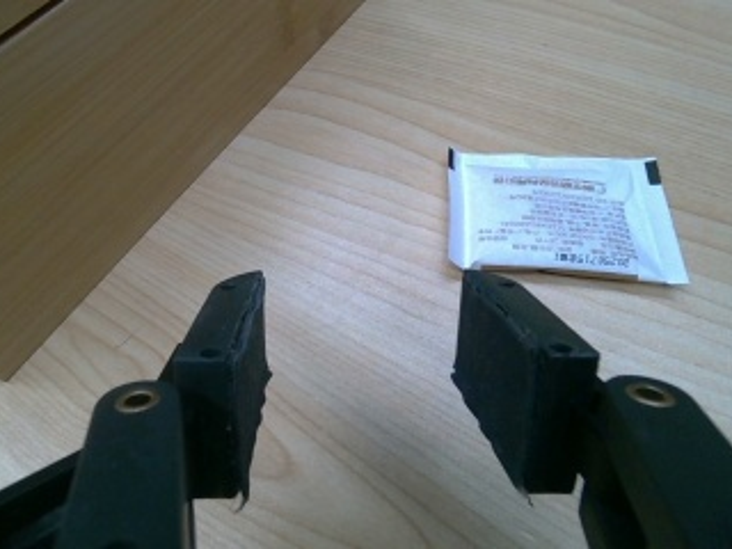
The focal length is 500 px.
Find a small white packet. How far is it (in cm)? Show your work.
Location: (550, 213)
Edges: (451, 211), (670, 221)
Size in pixels = sqrt((670 - 451)^2 + (221 - 211)^2) = 219 px
True size ≈ 6.7 cm
Distance = focal length * true size / size in pixels = 500 * 6.7 / 219 = 15.3 cm
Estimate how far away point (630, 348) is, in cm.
13.6
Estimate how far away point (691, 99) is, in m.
0.183
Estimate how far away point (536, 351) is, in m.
0.070
